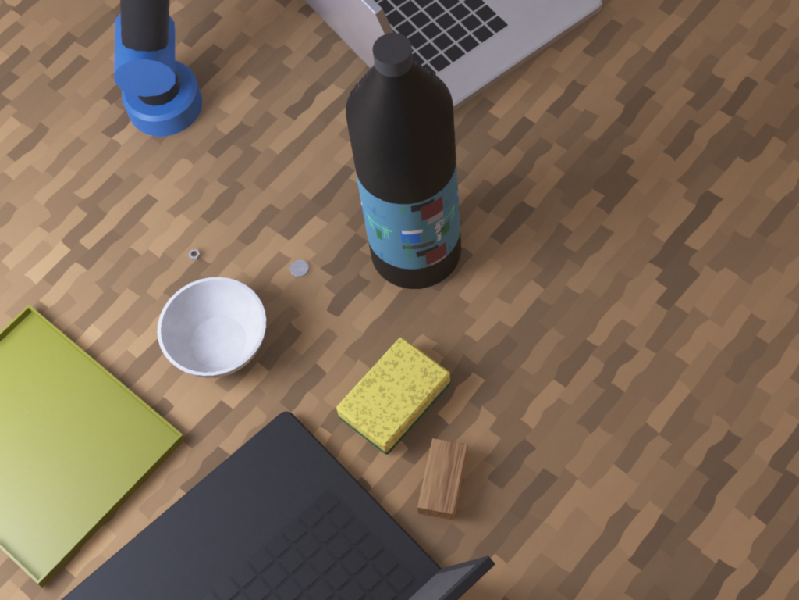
Input: If I'm looking through this camera, how far away is the block located at 442,479? (in metres) Digits only.
Output: 1.19
Input: If I'm looking through this camera, how far away is the tray located at 66,445? (in metres) Digits only.
Output: 1.24
Input: If I'm looking through this camera, how far away is the bowl located at 211,327? (in metres) Digits only.
Output: 1.29
Input: If I'm looking through this camera, how far away is the spot at 395,44? (in metres) Digits only.
Output: 1.04
Input: If I'm looking through this camera, how far away is the bottle located at 406,166? (in metres) Digits only.
Output: 1.11
